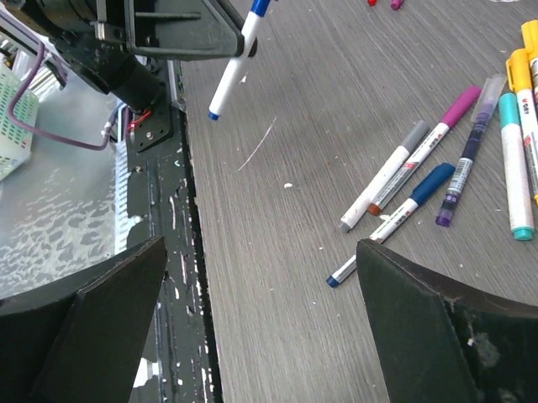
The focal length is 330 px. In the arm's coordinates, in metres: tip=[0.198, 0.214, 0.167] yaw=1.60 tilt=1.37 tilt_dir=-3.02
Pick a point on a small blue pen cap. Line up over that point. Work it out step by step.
Small blue pen cap: at (508, 112)
Where the gripper would land: (343, 303)
Offset right in the image ≈ 0.154 m
Offset up in the image ≈ 0.133 m
Image right, in the arm's axes = (cos(yaw), sin(yaw)) = (cos(1.60), sin(1.60)) = (-0.029, 1.000)
Image up, in the arm's axes = (-sin(yaw), cos(yaw)) = (-1.000, -0.029)
Move = offset right × image right + offset up × image up = 0.154 × (-0.029, 1.000) + 0.133 × (-1.000, -0.029) = (-0.137, 0.150) m
New position = tip + move = (0.198, 0.214) + (-0.137, 0.150) = (0.061, 0.364) m
Length of the move = √((-0.137)² + 0.150²) = 0.203 m
Lined up before the move (within 0.02 m)? 0.203 ≥ 0.02, so no
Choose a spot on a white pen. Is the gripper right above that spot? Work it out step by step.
White pen: at (356, 211)
Where the gripper would land: (343, 303)
Offset right in the image ≈ 0.022 m
Offset up in the image ≈ 0.075 m
Image right, in the arm's axes = (cos(yaw), sin(yaw)) = (cos(1.60), sin(1.60)) = (-0.029, 1.000)
Image up, in the arm's axes = (-sin(yaw), cos(yaw)) = (-1.000, -0.029)
Move = offset right × image right + offset up × image up = 0.022 × (-0.029, 1.000) + 0.075 × (-1.000, -0.029) = (-0.076, 0.020) m
New position = tip + move = (0.198, 0.214) + (-0.076, 0.020) = (0.122, 0.234) m
Length of the move = √((-0.076)² + 0.020²) = 0.079 m
Lined up (within 0.02 m)? 0.079 ≥ 0.02, so no
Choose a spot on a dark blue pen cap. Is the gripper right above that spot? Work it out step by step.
Dark blue pen cap: at (443, 171)
Where the gripper would land: (343, 303)
Offset right in the image ≈ 0.097 m
Offset up in the image ≈ 0.094 m
Image right, in the arm's axes = (cos(yaw), sin(yaw)) = (cos(1.60), sin(1.60)) = (-0.029, 1.000)
Image up, in the arm's axes = (-sin(yaw), cos(yaw)) = (-1.000, -0.029)
Move = offset right × image right + offset up × image up = 0.097 × (-0.029, 1.000) + 0.094 × (-1.000, -0.029) = (-0.097, 0.094) m
New position = tip + move = (0.198, 0.214) + (-0.097, 0.094) = (0.101, 0.308) m
Length of the move = √((-0.097)² + 0.094²) = 0.135 m
Lined up (within 0.02 m)? 0.135 ≥ 0.02, so no
